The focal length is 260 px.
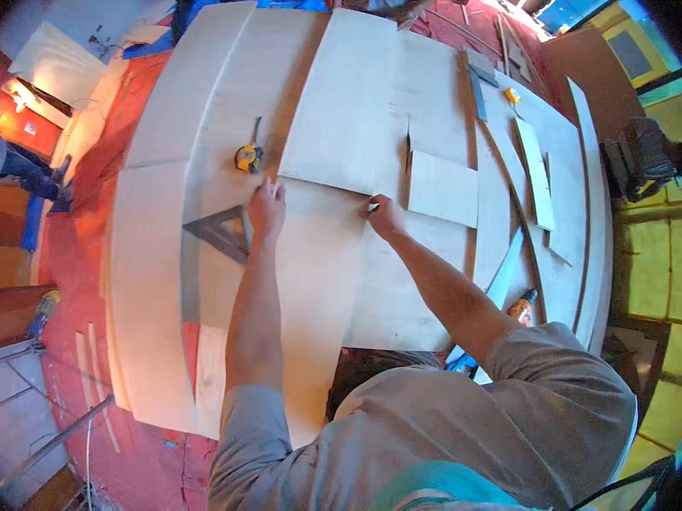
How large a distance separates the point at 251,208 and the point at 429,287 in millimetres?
412

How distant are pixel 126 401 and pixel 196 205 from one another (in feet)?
2.227

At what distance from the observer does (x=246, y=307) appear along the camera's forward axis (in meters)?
0.411

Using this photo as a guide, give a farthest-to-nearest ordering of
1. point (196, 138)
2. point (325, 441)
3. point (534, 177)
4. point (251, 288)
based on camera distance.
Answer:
point (534, 177) > point (196, 138) > point (251, 288) > point (325, 441)

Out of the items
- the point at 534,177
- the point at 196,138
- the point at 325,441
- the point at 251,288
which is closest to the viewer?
the point at 325,441

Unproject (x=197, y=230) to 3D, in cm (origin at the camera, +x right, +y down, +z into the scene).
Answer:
(-38.5, -7.1, 63.3)

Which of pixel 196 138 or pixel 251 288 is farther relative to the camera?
pixel 196 138

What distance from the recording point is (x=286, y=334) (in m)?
0.690

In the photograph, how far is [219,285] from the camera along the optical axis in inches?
25.42

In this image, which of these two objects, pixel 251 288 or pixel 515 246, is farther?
pixel 515 246

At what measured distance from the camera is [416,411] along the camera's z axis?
28.1 cm

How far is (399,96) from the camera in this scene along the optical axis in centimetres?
73.4

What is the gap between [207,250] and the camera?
0.642 meters

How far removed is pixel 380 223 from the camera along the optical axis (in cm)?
61.6

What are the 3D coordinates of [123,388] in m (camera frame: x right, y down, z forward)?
(-0.683, 0.416, 0.533)

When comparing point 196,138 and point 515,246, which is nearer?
point 196,138

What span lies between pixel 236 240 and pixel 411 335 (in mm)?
560

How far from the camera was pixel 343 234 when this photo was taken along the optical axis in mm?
682

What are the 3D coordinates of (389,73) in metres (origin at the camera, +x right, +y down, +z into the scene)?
(0.172, -0.619, 0.724)

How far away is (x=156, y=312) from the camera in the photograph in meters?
0.964

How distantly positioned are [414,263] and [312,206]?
29.8cm

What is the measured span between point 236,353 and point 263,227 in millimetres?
272

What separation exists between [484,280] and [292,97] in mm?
812
